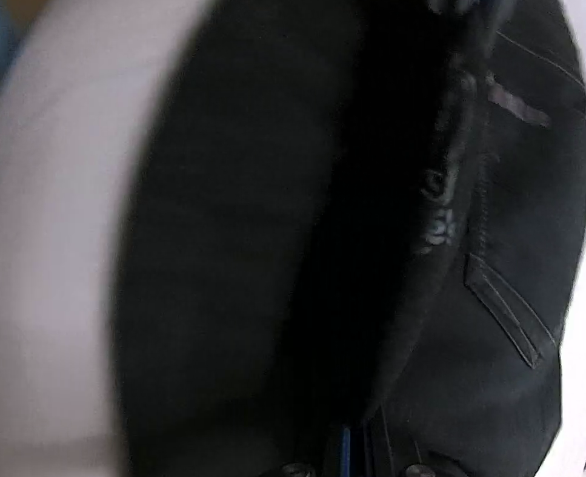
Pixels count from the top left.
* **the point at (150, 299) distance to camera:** 4.9 in
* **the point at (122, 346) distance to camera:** 4.7 in
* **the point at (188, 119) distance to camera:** 5.1 in
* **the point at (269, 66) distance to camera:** 5.3 in
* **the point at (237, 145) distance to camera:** 5.2 in
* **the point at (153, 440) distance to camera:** 4.6 in
